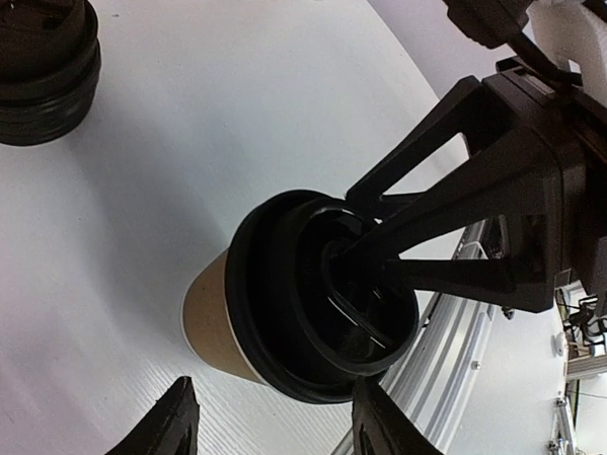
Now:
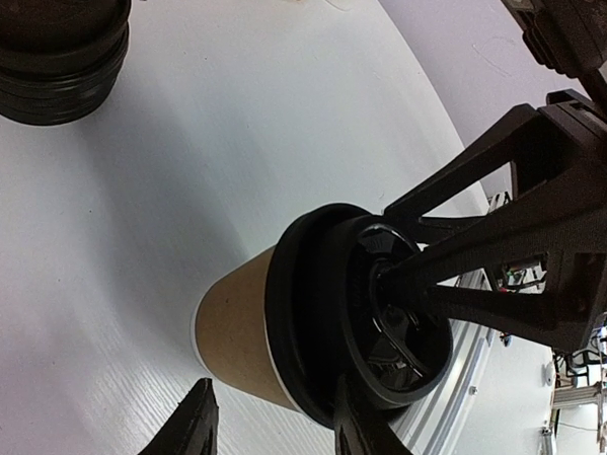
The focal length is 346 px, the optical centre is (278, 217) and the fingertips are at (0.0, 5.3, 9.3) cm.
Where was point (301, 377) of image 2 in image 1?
[262, 355]
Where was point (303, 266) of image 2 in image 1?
[257, 249]
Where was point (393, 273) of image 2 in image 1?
[350, 251]
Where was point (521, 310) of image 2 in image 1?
[480, 276]
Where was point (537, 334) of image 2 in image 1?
[498, 298]
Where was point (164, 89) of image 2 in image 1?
[141, 98]
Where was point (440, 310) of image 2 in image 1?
[401, 283]
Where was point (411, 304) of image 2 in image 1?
[373, 280]
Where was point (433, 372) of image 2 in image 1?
[396, 343]
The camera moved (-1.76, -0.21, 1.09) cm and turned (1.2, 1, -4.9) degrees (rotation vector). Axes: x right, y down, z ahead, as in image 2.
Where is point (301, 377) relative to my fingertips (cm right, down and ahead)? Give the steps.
In image 1: (262, 355)
Lens distortion: significant, but it mostly cancels in the depth
Corrected for the turn = (262, 355) rotated by (-1.2, -1, 4.9) degrees = (244, 361)
Parallax in x = 244 - 301 = -57 px
Pixels from centre = 244 - 278 = -34 px
Depth = (focal length · move right - pixels from centre · move ahead) / parallax = (346 · (-1.76) - (-34) · 1.09) / (-57) = (-608.96 - (-37.06)) / (-57) = -571.9 / (-57) = 10.0 cm
Right of the camera ≈ 0.7 cm
Down from the camera ≈ 5.0 cm
Offset = (right, down, depth) - fingertips = (0.7, 5.0, 10.0) - (0.0, 5.3, 9.3) = (0.7, -0.3, 0.7) cm
Between the fingers? maybe
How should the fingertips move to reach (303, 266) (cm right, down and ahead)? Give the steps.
In image 1: (257, 249)
Lens distortion: small
Corrected for the turn = (257, 249) rotated by (-1.2, -1, 4.9) degrees = (248, 254)
Parallax in x = 248 - 303 = -55 px
Pixels from centre = 248 - 278 = -30 px
Depth = (focal length · move right - pixels from centre · move ahead) / parallax = (346 · (-1.76) - (-30) · 1.09) / (-55) = (-608.96 - (-32.7)) / (-55) = -576.26 / (-55) = 10.5 cm
Right of the camera = (x - centre x) · depth / focal length = (303 - 278) · 10.5 / 346 = 0.8 cm
Down from the camera = (y - centre y) · depth / focal length = (266 - 217) · 10.5 / 346 = 1.5 cm
Offset = (right, down, depth) - fingertips = (0.8, 1.5, 10.5) - (0.0, 5.3, 9.3) = (0.8, -3.8, 1.2) cm
Between the fingers? no
